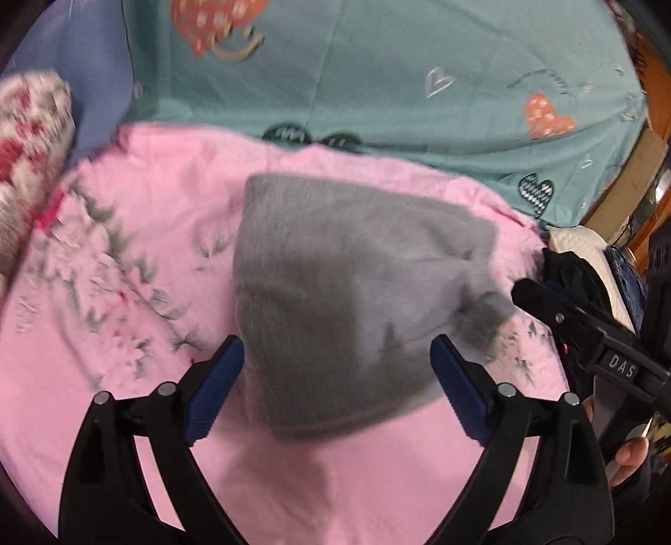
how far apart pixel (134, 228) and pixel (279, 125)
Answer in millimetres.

235 millimetres.

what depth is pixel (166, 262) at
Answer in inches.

8.1 inches.

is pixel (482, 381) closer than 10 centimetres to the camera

Yes.

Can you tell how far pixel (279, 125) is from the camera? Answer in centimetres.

31.8 centimetres.

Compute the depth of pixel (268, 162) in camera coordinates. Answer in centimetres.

28.6 centimetres.

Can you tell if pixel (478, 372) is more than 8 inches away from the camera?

No.

